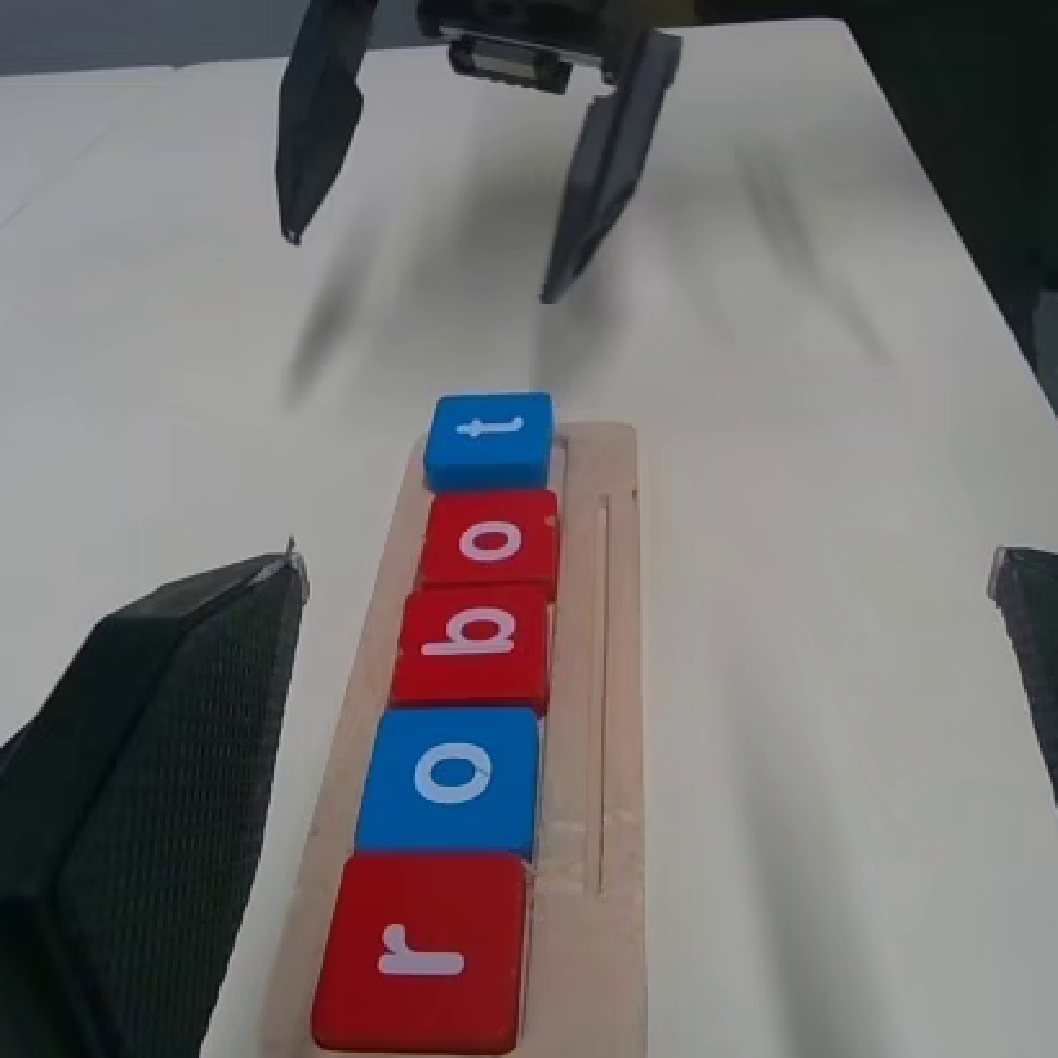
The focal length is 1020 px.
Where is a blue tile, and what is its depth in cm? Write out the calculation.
Position in the image: (452, 772)
Edges: (367, 775), (534, 783)
Size in pixels = √((534 − 367)² + (783 − 775)²) = 167 px
Actual size ≈ 3.1 cm
Depth = focal length × actual size ÷ size in pixels = 1020 × 3.1 ÷ 167 = 18.9 cm
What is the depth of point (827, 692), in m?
0.206
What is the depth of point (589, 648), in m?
0.214
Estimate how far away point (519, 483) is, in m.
0.252
